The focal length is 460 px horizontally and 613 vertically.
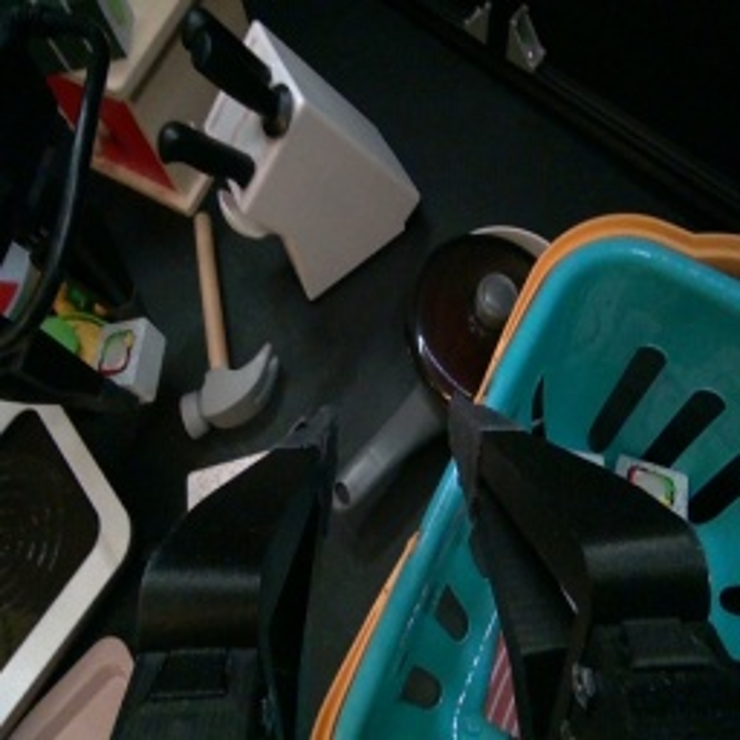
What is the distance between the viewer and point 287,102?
10.36 inches

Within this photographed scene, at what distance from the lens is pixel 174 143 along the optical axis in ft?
0.77

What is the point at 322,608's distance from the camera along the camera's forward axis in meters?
0.30

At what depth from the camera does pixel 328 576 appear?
0.30 metres

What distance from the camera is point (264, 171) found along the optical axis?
277 millimetres
